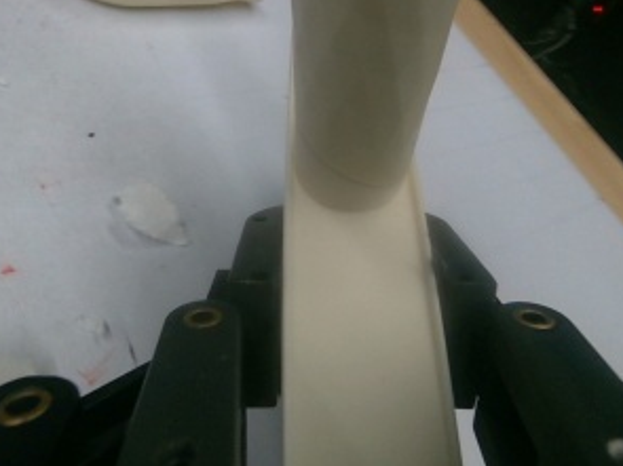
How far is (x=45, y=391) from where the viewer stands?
0.199 ft

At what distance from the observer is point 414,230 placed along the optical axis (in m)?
0.092

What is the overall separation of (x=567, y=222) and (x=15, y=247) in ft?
0.881

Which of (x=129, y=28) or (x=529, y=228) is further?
(x=529, y=228)

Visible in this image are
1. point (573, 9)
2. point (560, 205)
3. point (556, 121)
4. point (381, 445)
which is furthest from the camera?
point (573, 9)

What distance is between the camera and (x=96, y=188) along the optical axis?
16.9 centimetres

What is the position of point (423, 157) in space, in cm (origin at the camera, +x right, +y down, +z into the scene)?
(6.0, -4.1, 24.6)

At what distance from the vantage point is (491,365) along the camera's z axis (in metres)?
0.074

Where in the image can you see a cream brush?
(364, 108)

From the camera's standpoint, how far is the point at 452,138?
0.868 feet

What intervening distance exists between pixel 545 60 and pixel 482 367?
187.1 centimetres

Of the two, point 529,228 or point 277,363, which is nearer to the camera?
point 277,363

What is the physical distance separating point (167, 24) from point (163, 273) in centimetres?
13.8

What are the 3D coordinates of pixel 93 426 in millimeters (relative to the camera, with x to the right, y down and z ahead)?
(-30, 27, 63)

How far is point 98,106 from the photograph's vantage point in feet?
0.615

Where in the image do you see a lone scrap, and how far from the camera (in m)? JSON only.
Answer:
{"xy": [144, 211], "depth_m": 0.171}

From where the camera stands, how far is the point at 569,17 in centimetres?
152.7

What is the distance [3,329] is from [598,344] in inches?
9.75

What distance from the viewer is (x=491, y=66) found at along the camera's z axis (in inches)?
12.86
